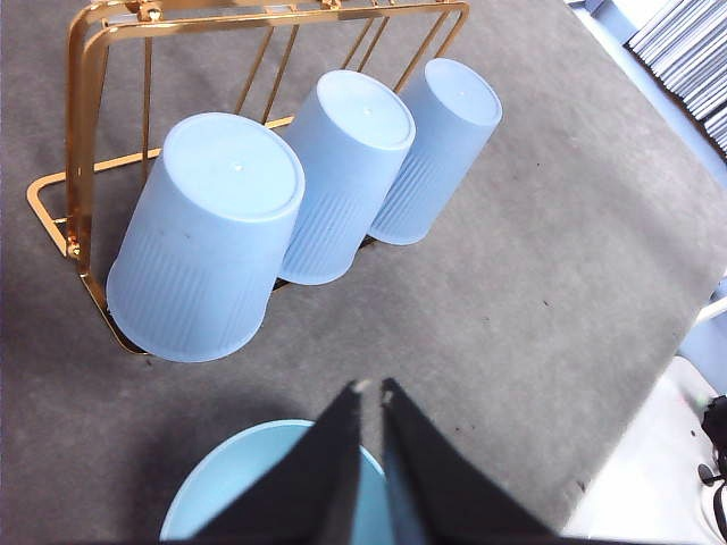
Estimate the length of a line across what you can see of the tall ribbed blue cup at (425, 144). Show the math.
Physical size ≈ 12.5 cm
Endpoints: (368, 232), (473, 71)
Size in the image = √((473 - 368)² + (232 - 71)²) = 192 px
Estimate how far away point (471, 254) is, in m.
0.470
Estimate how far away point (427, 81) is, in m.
0.302
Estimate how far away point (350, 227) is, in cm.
29.4
